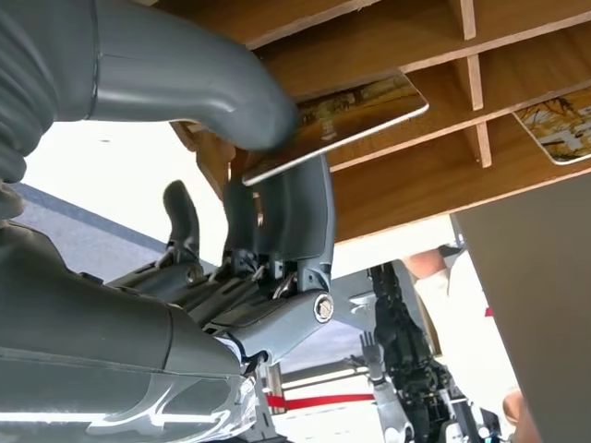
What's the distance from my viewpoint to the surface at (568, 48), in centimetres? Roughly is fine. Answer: 13
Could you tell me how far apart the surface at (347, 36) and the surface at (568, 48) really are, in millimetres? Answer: 75
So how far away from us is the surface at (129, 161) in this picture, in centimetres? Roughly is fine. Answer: 30
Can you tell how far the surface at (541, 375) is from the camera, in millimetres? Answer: 231
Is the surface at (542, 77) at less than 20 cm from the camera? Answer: Yes
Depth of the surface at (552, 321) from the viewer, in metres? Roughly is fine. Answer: 0.25
